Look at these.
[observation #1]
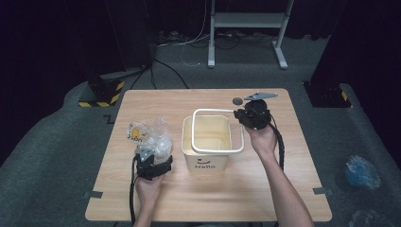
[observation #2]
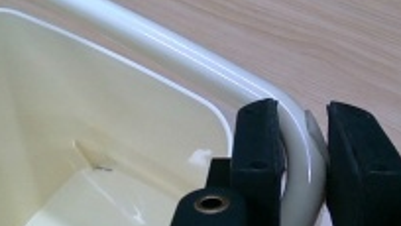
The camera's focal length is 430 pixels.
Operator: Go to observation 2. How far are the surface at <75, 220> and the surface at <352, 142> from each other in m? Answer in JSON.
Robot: {"result_m": 0.241}
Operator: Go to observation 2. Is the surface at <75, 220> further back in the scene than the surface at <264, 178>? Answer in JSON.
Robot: {"result": true}
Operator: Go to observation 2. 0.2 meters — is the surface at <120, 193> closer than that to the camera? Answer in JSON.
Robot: {"result": false}
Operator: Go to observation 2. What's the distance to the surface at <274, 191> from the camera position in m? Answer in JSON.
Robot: {"result_m": 0.074}
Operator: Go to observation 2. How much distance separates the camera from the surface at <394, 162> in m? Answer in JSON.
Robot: {"result_m": 0.072}
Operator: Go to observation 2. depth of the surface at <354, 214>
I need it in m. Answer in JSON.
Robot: {"result_m": 0.074}
